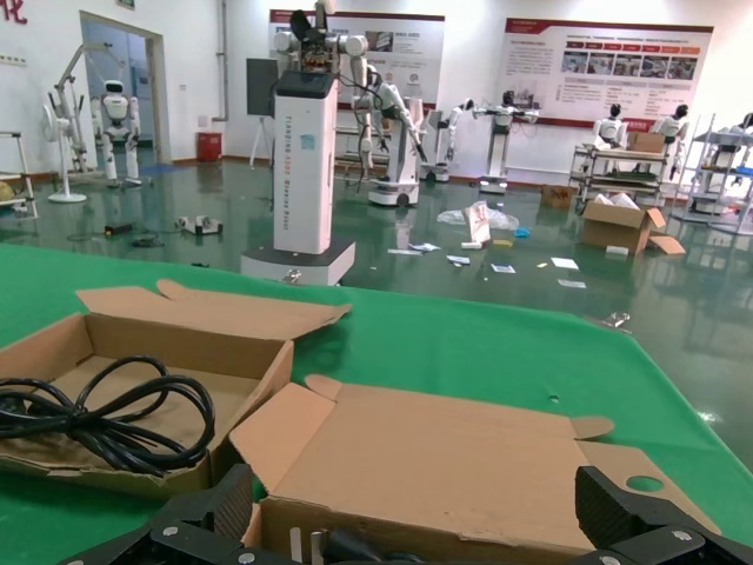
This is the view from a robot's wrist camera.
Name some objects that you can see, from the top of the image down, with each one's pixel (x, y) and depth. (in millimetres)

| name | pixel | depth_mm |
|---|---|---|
| wall poster board | [406, 50] | 6819 |
| wall poster board | [573, 72] | 6528 |
| white humanoid robot | [124, 113] | 5569 |
| white standing fan | [54, 127] | 4948 |
| white humanoid robot | [674, 127] | 6118 |
| white humanoid robot | [610, 132] | 6381 |
| brown cardboard box | [639, 141] | 6319 |
| red box | [210, 145] | 7003 |
| white humanoid robot | [439, 171] | 7150 |
| metal cart | [588, 174] | 6245 |
| white humanoid robot | [494, 180] | 7011 |
| white humanoid robot | [400, 186] | 5842 |
| brown cardboard box | [558, 197] | 6513 |
| metal cart | [24, 199] | 4135 |
| white plastic bag | [498, 220] | 4981 |
| brown cardboard box | [605, 225] | 4653 |
| white humanoid robot | [302, 248] | 2692 |
| brown cardboard box | [239, 347] | 500 |
| coiled black cable | [28, 407] | 404 |
| brown cardboard box | [431, 477] | 343 |

